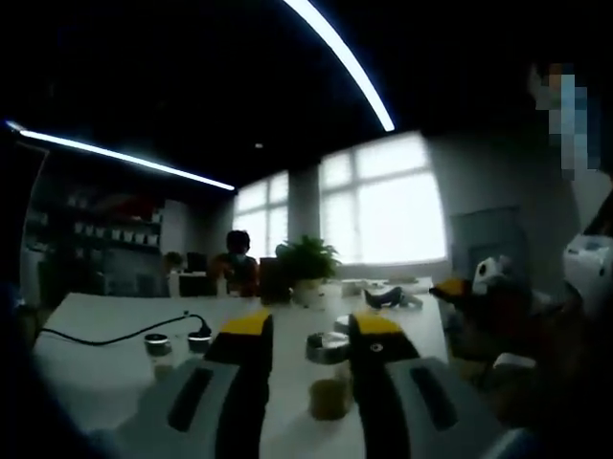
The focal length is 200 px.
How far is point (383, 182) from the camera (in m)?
2.660
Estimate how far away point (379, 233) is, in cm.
260.5
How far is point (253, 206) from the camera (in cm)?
434.3
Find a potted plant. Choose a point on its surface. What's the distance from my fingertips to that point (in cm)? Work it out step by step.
Where the fingertips would meet: at (308, 305), depth ~ 12.4 cm
Potted plant: at (307, 260), depth ~ 108.9 cm
Forward = object depth - fingertip depth = 108.9 - 12.4 = 96.5 cm
Right of the fingertips ~ -2.2 cm
Down from the fingertips ~ 12.8 cm
Straight-line distance = sqrt(forward**2 + right**2 + down**2) = sqrt(96.5**2 + (-2.2)**2 + 12.8**2) = 97.4 cm
